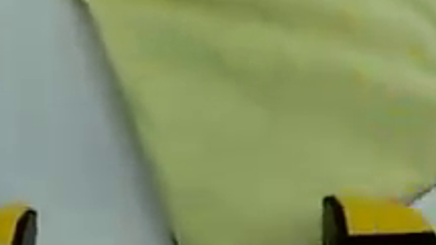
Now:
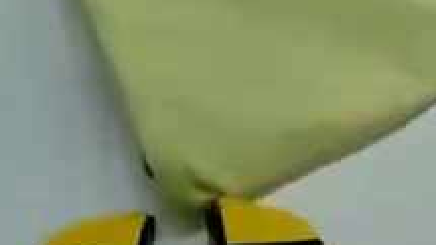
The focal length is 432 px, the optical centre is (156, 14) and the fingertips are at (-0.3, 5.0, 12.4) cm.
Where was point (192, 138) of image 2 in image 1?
[216, 225]
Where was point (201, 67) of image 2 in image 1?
[230, 162]
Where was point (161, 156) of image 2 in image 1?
[188, 239]
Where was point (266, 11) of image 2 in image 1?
[293, 108]
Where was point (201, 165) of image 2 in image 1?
out of view
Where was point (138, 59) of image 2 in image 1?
[174, 154]
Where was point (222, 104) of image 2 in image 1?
[245, 197]
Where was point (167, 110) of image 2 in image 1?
[195, 199]
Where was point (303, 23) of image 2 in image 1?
[325, 120]
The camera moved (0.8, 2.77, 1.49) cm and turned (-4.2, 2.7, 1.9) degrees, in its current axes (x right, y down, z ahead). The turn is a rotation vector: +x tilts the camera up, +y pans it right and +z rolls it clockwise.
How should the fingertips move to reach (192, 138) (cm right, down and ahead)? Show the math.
In image 1: (216, 225)
Lens distortion: too large to triangulate
Estimated depth ≈ 13.9 cm
Right of the camera = (x - centre x) · depth / focal length = (192 - 156) · 13.9 / 432 = 1.2 cm
Down from the camera = (y - centre y) · depth / focal length = (138 - 14) · 13.9 / 432 = 4.0 cm
Offset = (right, down, depth) - fingertips = (1.2, 4.0, 13.9) - (-0.3, 5.0, 12.4) = (1.5, -1.0, 1.5) cm
Between the fingers? maybe
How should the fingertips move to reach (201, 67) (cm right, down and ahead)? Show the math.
In image 1: (230, 162)
Lens distortion: too large to triangulate
Estimated depth ≈ 15.8 cm
Right of the camera = (x - centre x) · depth / focal length = (201 - 156) · 15.8 / 432 = 1.6 cm
Down from the camera = (y - centre y) · depth / focal length = (67 - 14) · 15.8 / 432 = 1.9 cm
Offset = (right, down, depth) - fingertips = (1.6, 1.9, 15.8) - (-0.3, 5.0, 12.4) = (1.9, -3.1, 3.4) cm
Between the fingers? no
